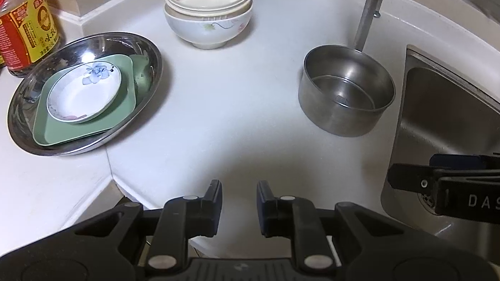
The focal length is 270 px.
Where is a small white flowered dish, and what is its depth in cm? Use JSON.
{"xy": [83, 95], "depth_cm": 30.0}
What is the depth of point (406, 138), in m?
0.525
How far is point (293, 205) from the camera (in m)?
0.098
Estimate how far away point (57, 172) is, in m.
0.237
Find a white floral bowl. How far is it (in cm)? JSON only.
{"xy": [208, 29], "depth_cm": 31.8}
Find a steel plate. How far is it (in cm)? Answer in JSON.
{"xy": [140, 52], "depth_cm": 32.2}
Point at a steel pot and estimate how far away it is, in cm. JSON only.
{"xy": [346, 90], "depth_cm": 33.8}
